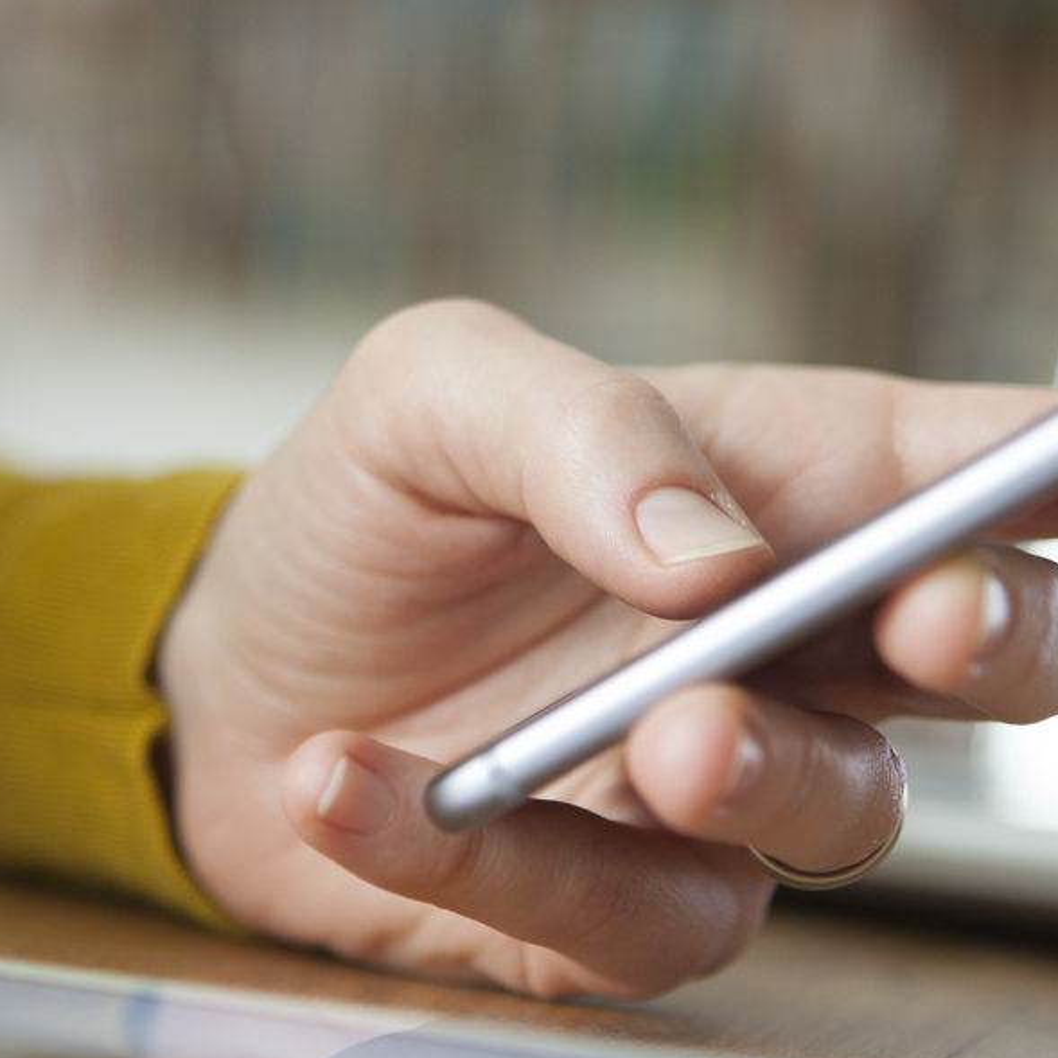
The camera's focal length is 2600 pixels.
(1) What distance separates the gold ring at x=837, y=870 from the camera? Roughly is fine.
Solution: About 301 millimeters.
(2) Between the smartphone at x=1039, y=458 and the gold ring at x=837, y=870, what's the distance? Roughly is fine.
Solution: About 71 millimeters.
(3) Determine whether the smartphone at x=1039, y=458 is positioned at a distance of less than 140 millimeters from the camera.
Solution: No.
